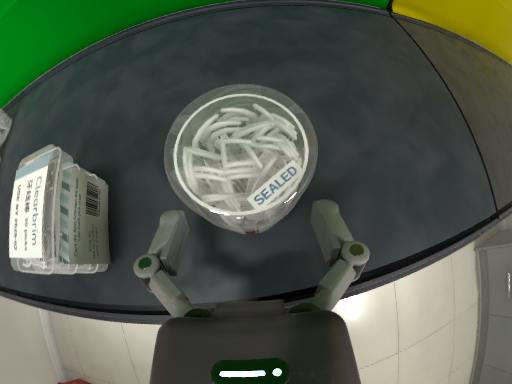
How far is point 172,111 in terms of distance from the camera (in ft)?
0.573

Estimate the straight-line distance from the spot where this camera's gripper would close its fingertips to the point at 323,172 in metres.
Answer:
0.071

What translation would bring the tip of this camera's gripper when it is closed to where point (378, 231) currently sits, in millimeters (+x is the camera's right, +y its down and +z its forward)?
(96, 17, 24)

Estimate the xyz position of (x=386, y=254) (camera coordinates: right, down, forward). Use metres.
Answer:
(0.098, 0.047, 0.139)

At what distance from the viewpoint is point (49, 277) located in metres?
0.134

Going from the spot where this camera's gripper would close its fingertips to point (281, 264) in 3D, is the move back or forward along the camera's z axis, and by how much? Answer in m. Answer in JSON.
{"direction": "forward", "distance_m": 0.021}

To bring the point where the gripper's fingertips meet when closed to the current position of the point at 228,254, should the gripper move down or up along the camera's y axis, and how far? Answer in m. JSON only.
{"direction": "down", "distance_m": 0.029}

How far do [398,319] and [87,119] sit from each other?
5.545 feet

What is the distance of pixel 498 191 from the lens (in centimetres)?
14.8

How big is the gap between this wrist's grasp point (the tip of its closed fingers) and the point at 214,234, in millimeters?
40

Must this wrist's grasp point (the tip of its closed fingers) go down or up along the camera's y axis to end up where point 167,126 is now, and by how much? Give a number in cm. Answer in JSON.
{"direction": "up", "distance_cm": 6.9}

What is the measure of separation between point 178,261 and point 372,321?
1.454 meters

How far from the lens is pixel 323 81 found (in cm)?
18.1

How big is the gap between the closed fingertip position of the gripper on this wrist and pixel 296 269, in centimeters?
5.4

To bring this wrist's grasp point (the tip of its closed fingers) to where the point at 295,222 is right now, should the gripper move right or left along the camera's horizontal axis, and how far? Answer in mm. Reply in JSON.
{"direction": "right", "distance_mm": 31}

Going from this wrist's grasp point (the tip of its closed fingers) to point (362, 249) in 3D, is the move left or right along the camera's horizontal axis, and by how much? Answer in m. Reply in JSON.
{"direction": "right", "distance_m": 0.049}

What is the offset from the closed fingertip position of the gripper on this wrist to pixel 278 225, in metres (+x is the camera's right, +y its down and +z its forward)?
(0.019, 0.010, 0.028)

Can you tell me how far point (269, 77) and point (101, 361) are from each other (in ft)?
6.417

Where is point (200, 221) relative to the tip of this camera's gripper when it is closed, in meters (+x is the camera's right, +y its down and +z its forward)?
(-0.035, 0.008, 0.029)

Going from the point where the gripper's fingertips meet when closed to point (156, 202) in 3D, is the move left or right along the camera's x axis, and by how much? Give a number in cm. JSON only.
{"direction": "left", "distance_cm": 7.1}
